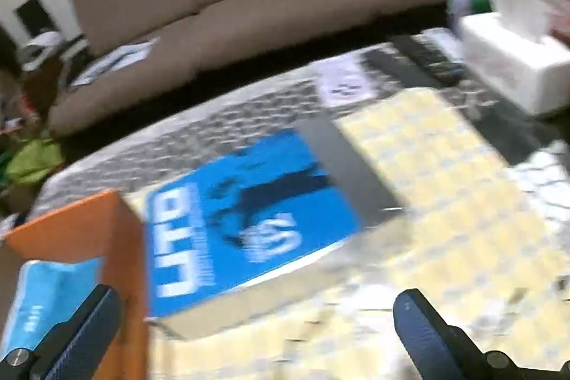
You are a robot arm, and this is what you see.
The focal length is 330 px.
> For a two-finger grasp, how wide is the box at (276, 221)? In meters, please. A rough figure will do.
0.22 m
